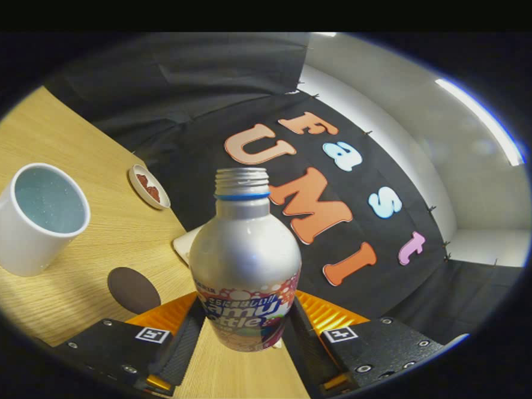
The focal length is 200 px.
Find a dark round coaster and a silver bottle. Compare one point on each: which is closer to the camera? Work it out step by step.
Dark round coaster: pixel (131, 288), depth: about 25.6 cm
Silver bottle: pixel (243, 254), depth: about 9.3 cm
Depths: 9.3 < 25.6
Closer to the camera: silver bottle
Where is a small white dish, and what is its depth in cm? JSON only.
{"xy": [142, 191], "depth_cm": 51.5}
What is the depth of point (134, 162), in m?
0.645
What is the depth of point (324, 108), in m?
0.910
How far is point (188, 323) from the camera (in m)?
0.098
